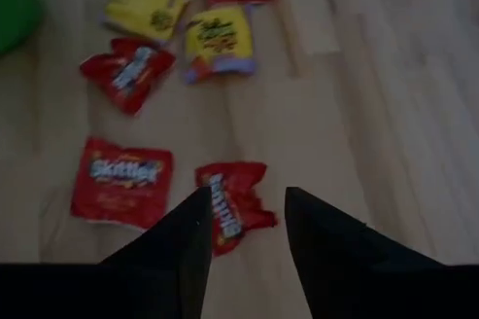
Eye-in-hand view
Operator: In a y-up frame laid over the photo, is the y component of the offset vector from the red candy packet at column 231, row 178 toward the yellow candy packet at column 145, row 8 negative or positive?
Robot: positive
Operator: If a person looks straight into the lens, is the yellow candy packet at column 145, row 8 on their right side relative to the red candy packet at column 231, row 178?
Robot: yes
Operator: Someone sees this photo directly on a screen. Which half, left or right, should they look at to find the yellow candy packet at column 145, row 8?
Robot: left
